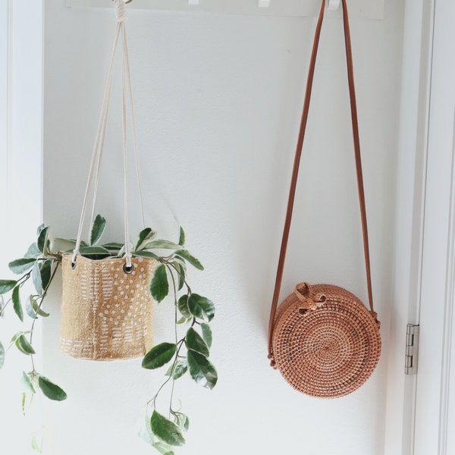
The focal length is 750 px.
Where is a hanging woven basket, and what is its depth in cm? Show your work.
Location: (106, 309)
Edge pixels: (102, 359), (110, 258)
Apparent span = √((110 - 102)² + (359 - 258)²) = 101 px
True span ≈ 17.2 cm
Depth = focal length × true span / apparent span = 750 × 17.2 / 101 = 127.7 cm
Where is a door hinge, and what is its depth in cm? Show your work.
Location: (411, 349)
Edge pixels: (410, 374), (412, 324)
Apparent span = √((412 - 410)² + (374 - 324)²) = 50 px
True span ≈ 9.2 cm
Depth = focal length × true span / apparent span = 750 × 9.2 / 50 = 138.0 cm
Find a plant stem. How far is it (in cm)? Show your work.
Location: (40, 305)
Edge pixels: (32, 370), (54, 259)
Apparent span = √((54 - 32)² + (370 - 259)²) = 113 px
True span ≈ 20.1 cm
Depth = focal length × true span / apparent span = 750 × 20.1 / 113 = 133.4 cm
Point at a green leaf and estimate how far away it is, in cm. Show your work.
Location: (159, 283)
Edge pixels: (158, 302), (161, 264)
Apparent span = √((161 - 158)² + (302 - 264)²) = 38 px
True span ≈ 6.5 cm
Depth = focal length × true span / apparent span = 750 × 6.5 / 38 = 128.3 cm
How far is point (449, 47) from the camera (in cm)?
129.5
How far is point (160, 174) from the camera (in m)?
1.41
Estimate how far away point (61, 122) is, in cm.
139.7
